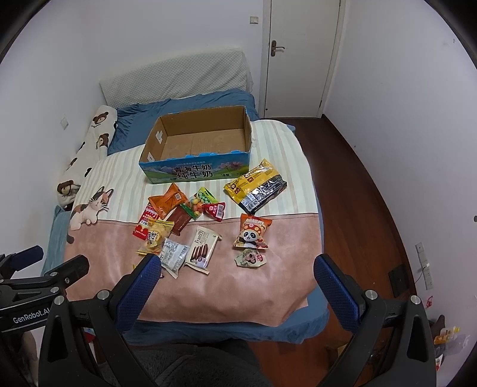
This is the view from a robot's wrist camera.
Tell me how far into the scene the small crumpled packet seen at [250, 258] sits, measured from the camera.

From the lens, the small crumpled packet seen at [250, 258] is about 45 cm away.

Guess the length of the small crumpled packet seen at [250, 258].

Along its longest axis, the small crumpled packet seen at [250, 258] measures 8 cm.

